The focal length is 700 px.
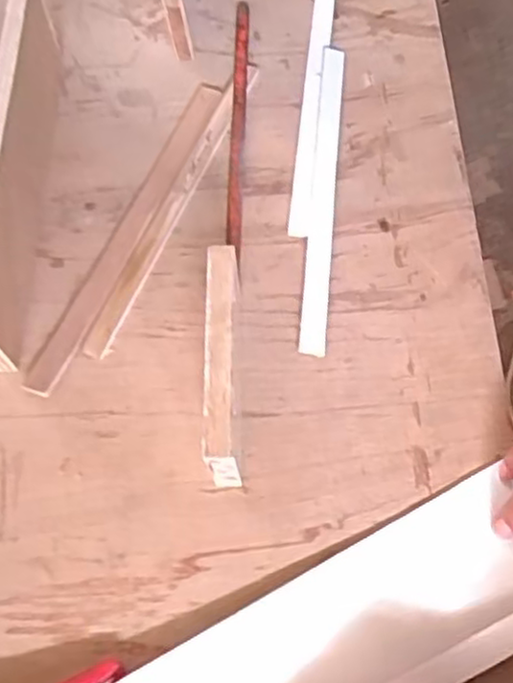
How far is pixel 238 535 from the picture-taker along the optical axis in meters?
0.492

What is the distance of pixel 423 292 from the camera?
548 mm

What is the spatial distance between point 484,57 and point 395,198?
1132 millimetres

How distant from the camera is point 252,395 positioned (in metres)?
0.527

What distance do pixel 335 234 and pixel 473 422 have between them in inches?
7.39

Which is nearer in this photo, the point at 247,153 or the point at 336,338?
the point at 336,338

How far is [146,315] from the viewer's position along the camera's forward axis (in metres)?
0.557

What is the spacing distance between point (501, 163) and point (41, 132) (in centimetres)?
106.8

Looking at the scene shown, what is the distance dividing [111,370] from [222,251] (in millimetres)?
134

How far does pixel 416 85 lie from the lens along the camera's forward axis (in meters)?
0.627

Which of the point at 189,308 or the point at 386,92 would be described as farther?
the point at 386,92

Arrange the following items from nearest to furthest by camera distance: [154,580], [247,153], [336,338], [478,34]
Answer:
1. [154,580]
2. [336,338]
3. [247,153]
4. [478,34]

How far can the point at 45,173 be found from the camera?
1.982 ft

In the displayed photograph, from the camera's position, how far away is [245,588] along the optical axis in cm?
47.9

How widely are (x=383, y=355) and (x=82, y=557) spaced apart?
9.86 inches

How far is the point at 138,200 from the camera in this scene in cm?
59.8

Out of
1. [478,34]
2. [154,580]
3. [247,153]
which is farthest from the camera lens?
[478,34]

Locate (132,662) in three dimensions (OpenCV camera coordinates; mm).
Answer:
(-74, 198, 466)

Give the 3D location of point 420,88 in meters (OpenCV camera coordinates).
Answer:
(0.154, -0.238, 0.626)

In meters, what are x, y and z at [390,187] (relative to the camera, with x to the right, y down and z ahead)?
(0.116, -0.133, 0.584)

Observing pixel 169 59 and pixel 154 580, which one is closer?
pixel 154 580

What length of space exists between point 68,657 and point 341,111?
1.553 ft

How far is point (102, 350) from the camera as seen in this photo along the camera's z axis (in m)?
0.548
